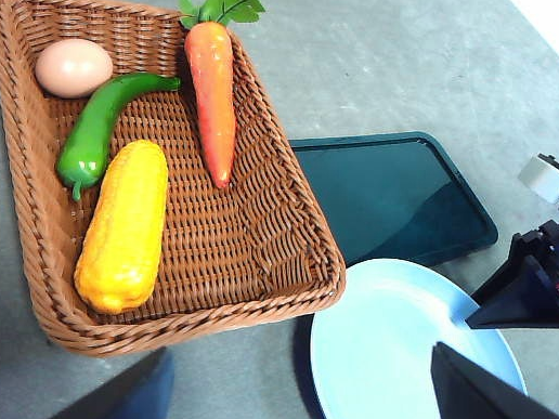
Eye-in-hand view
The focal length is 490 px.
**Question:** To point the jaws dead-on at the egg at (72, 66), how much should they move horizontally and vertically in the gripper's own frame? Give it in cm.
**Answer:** Left: 17.7 cm, up: 6.3 cm

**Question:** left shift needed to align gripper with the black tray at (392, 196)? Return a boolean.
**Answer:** False

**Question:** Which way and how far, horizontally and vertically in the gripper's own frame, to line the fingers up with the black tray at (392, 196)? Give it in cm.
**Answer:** Right: 9.3 cm, down: 6.8 cm

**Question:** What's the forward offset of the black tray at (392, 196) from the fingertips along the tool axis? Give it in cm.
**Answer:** 40.0 cm

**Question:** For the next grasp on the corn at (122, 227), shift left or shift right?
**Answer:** Left

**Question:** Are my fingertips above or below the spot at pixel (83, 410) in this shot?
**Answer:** Above

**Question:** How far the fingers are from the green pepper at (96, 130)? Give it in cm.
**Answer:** 29.7 cm

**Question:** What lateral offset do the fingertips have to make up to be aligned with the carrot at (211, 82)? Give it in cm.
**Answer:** Left: 7.8 cm

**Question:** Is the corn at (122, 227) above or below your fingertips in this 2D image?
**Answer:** Above

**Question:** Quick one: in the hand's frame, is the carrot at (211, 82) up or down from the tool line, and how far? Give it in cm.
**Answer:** Up: 5.0 cm

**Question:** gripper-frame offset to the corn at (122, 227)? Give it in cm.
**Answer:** Left: 11.3 cm, down: 2.9 cm, forward: 18.3 cm

